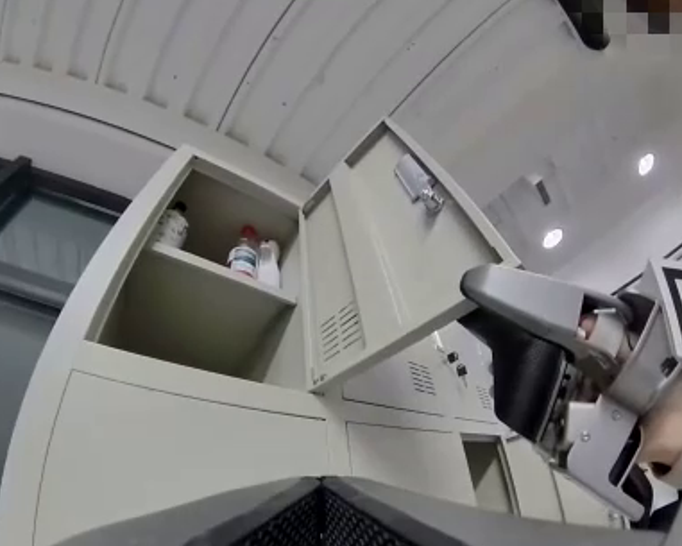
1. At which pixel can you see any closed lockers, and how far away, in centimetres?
x=178, y=455, 16.2 cm
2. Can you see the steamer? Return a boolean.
false
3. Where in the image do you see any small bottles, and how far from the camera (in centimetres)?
x=249, y=258, 53.2 cm
